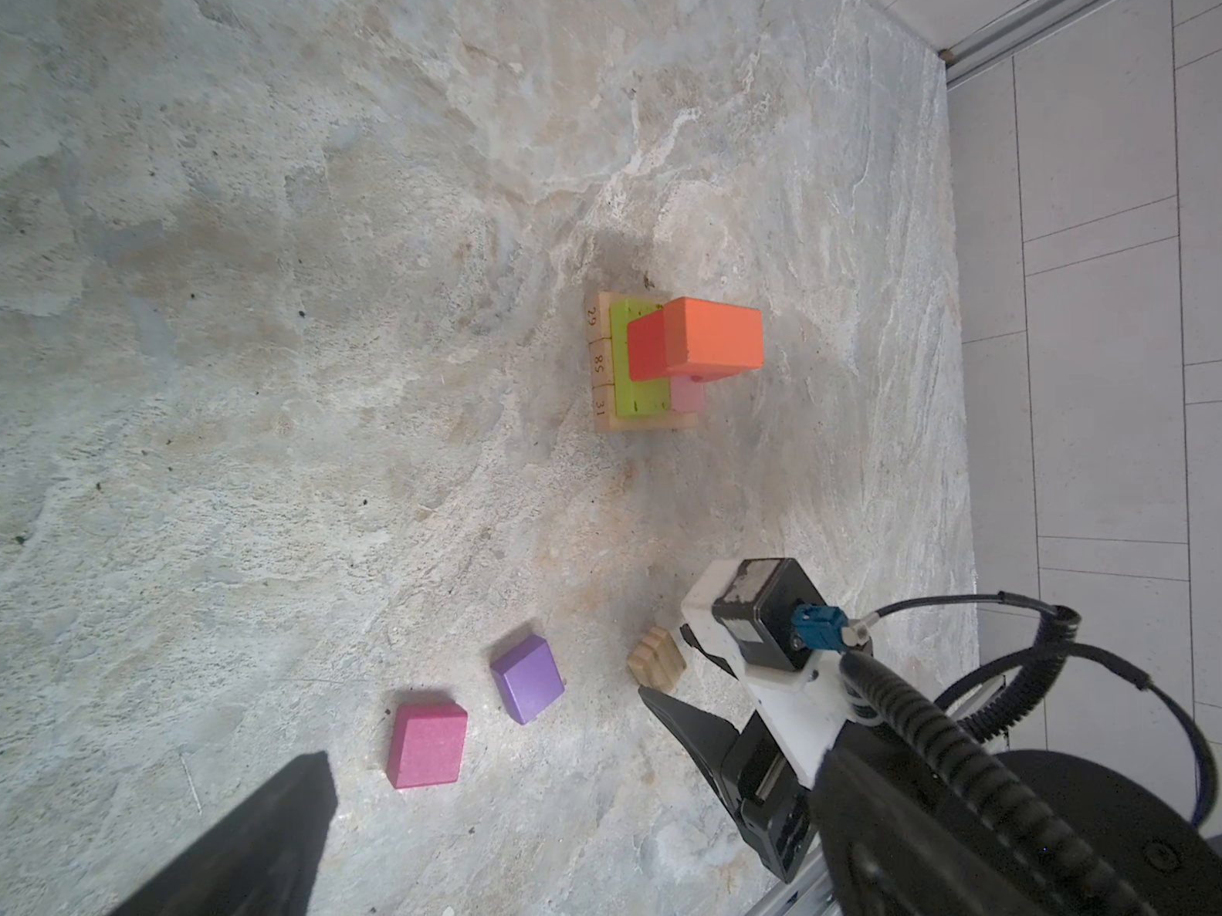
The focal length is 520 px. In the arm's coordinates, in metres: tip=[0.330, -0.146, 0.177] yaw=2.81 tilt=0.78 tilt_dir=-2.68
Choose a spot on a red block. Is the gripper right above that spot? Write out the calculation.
Red block: at (644, 347)
Spot straight below the gripper: (351, 627)
Offset right in the picture ~ 0.140 m
Offset up in the picture ~ 0.132 m
Picture right, in the arm's axes = (cos(yaw), sin(yaw)) = (cos(2.81), sin(2.81)) = (-0.946, 0.326)
Picture up, in the arm's axes = (-sin(yaw), cos(yaw)) = (-0.326, -0.946)
Move = offset right * picture right + offset up * picture up = 0.140 * (-0.946, 0.326) + 0.132 * (-0.326, -0.946) = (-0.175, -0.079) m
Goal = tip + move = (0.330, -0.146) + (-0.175, -0.079) = (0.155, -0.225) m
Distance to move = sqrt((-0.175)**2 + (-0.079)**2) = 0.192 m
Lined up (within 0.02 m)? 0.192 >= 0.02, so no
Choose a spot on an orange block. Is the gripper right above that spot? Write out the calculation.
Orange block: at (712, 334)
Spot straight below the gripper: (351, 627)
Offset right in the picture ~ 0.157 m
Offset up in the picture ~ 0.133 m
Picture right, in the arm's axes = (cos(yaw), sin(yaw)) = (cos(2.81), sin(2.81)) = (-0.946, 0.326)
Picture up, in the arm's axes = (-sin(yaw), cos(yaw)) = (-0.326, -0.946)
Move = offset right * picture right + offset up * picture up = 0.157 * (-0.946, 0.326) + 0.133 * (-0.326, -0.946) = (-0.192, -0.075) m
Goal = tip + move = (0.330, -0.146) + (-0.192, -0.075) = (0.138, -0.221) m
Distance to move = sqrt((-0.192)**2 + (-0.075)**2) = 0.206 m
Lined up (within 0.02 m)? 0.206 >= 0.02, so no
